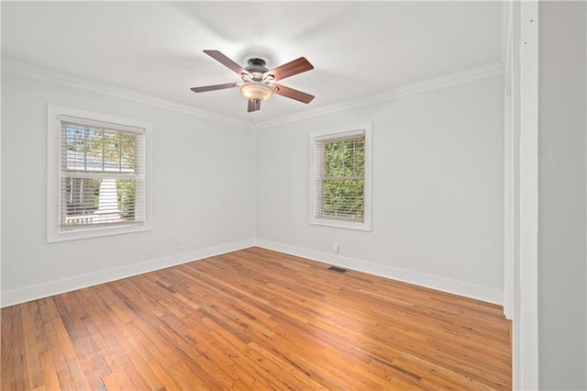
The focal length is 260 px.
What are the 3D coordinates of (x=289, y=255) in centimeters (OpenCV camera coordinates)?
(-7, 109, 464)

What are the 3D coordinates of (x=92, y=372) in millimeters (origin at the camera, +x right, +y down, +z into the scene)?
(-1384, 1214, 1761)

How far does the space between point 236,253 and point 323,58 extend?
139 inches

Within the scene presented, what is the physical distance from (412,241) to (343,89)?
222 cm

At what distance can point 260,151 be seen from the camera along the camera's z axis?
525cm

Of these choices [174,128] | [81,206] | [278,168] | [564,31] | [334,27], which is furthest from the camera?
[278,168]

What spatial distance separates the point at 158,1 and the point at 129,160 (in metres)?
2.44

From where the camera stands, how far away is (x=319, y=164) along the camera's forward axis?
441 centimetres

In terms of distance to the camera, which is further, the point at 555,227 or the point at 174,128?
the point at 174,128

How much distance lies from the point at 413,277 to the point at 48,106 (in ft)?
16.0

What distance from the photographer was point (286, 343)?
6.79 ft

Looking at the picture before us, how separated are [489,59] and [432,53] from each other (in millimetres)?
637

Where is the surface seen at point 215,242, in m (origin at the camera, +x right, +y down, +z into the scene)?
(-1.41, 0.86, 4.68)

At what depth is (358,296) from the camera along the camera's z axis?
294 cm

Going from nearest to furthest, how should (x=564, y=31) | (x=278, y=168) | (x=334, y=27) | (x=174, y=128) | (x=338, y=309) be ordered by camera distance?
(x=564, y=31) < (x=334, y=27) < (x=338, y=309) < (x=174, y=128) < (x=278, y=168)

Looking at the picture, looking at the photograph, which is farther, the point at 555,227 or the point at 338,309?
the point at 338,309

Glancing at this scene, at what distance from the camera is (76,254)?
317cm

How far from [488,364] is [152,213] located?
416 cm

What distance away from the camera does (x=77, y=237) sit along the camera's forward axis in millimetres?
3162

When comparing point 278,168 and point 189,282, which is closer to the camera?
point 189,282

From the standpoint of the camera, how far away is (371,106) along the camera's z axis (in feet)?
12.2

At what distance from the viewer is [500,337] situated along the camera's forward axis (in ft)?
7.10

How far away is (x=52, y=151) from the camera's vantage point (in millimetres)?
2986
